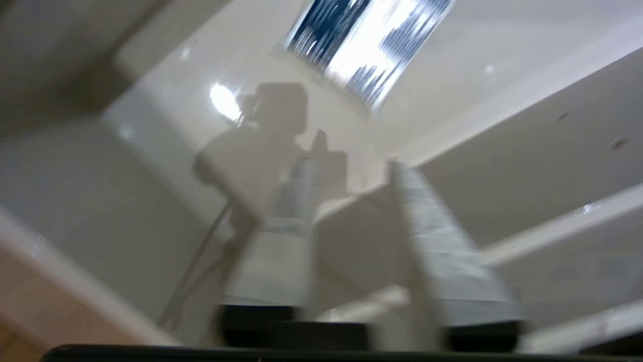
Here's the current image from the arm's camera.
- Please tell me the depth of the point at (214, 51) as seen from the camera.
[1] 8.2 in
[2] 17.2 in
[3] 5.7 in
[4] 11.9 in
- 4
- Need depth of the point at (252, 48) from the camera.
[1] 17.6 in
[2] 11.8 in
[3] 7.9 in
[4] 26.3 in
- 2
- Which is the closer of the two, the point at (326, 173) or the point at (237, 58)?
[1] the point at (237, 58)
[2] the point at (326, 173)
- 1
